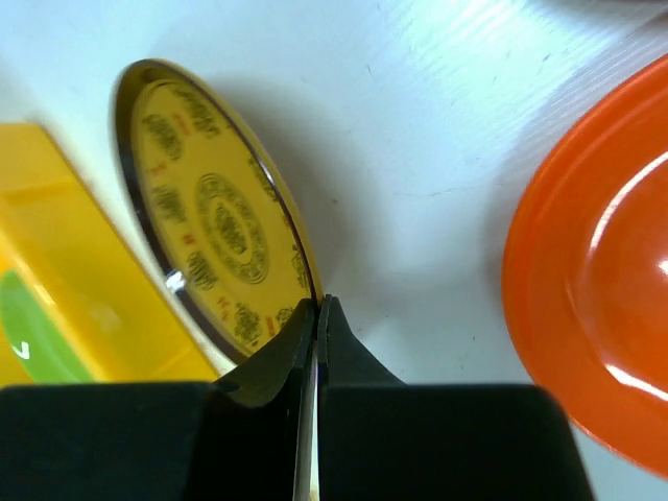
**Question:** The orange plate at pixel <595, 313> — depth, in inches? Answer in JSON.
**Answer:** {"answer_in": 5.5}

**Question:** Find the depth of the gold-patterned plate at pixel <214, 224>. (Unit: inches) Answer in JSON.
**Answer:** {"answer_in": 7.7}

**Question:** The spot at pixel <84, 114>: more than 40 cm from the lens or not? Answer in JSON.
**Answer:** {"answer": false}

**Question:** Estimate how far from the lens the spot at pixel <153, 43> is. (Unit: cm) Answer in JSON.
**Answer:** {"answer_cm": 19.0}

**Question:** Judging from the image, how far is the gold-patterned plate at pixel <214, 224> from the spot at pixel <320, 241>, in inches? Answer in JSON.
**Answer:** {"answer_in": 2.0}

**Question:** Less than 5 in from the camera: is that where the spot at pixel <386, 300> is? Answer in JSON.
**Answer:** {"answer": false}

